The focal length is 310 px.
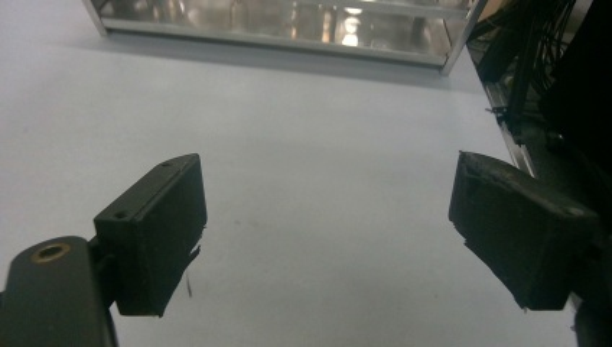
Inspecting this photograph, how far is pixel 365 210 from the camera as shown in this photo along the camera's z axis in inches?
5.83

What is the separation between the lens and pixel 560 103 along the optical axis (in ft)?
3.198

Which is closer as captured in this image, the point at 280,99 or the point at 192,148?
the point at 192,148

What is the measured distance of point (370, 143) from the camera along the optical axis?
172 millimetres

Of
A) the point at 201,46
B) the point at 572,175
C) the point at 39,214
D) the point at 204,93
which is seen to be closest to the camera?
the point at 39,214

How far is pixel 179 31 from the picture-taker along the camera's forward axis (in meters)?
0.208

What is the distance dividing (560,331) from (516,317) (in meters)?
0.017

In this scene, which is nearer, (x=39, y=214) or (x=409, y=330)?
(x=409, y=330)

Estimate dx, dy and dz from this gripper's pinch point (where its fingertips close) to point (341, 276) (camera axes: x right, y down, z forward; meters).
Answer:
(0.006, 0.036, 0.017)

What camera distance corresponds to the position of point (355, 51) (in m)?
0.207

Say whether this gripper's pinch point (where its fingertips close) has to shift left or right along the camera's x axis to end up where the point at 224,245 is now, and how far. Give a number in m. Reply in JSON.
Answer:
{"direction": "left", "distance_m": 0.044}

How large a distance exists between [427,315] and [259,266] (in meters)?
0.070

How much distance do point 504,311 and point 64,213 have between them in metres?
0.192

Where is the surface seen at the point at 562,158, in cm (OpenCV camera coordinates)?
(88.6, -5.2, 107.5)

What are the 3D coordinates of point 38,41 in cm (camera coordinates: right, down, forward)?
(-18.1, -9.0, 21.2)

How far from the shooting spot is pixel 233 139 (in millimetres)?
170

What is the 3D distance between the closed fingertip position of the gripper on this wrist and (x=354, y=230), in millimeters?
37

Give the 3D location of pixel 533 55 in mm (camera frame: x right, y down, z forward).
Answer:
(819, -423, 1119)

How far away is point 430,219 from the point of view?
147 mm

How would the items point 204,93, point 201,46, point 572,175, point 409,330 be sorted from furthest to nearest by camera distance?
point 572,175 → point 201,46 → point 204,93 → point 409,330

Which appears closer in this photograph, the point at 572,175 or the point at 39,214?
the point at 39,214

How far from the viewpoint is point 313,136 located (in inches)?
6.84

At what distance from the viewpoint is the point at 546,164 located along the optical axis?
106.0cm

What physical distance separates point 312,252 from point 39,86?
192 millimetres

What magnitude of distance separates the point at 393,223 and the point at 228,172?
0.083 meters

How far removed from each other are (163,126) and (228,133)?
37 mm

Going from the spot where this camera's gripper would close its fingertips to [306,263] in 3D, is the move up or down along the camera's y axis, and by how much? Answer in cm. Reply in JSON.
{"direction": "down", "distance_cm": 3.1}
